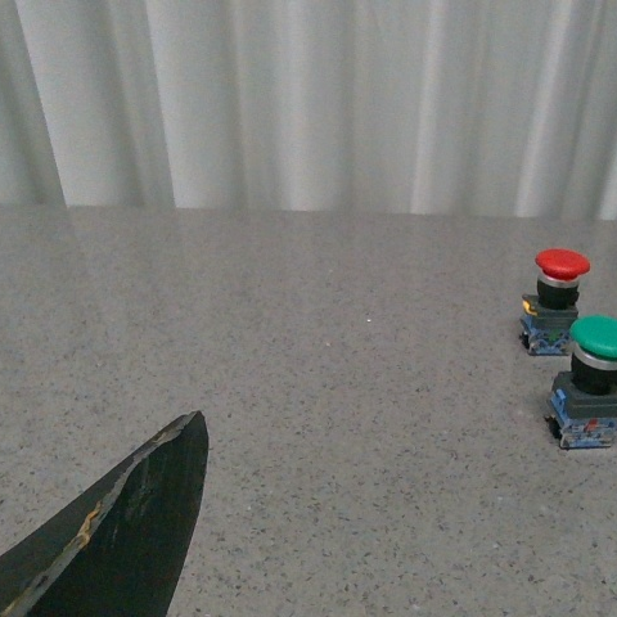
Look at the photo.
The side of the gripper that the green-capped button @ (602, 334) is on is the right.
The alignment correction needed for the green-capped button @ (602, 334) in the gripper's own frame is 12 cm to the right and 8 cm down.
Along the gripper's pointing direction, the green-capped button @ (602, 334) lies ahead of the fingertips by 16 cm.
